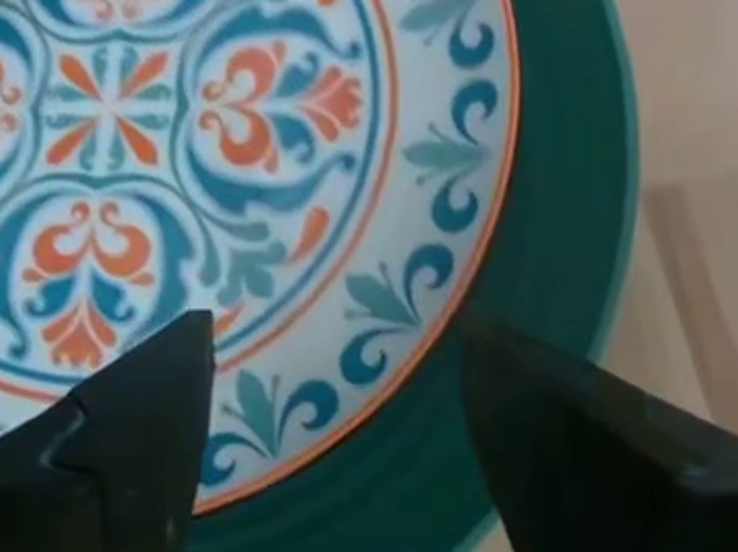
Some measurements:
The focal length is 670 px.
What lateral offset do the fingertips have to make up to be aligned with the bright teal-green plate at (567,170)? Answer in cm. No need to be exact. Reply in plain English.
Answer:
The TCP must translate sideways to align with the bright teal-green plate at (567,170), by 5 cm right.
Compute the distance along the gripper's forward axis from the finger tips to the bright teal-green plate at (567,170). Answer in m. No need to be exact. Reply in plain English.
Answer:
Depth-wise, along the approach, the bright teal-green plate at (567,170) lies in front of the fingers by 0.04 m.
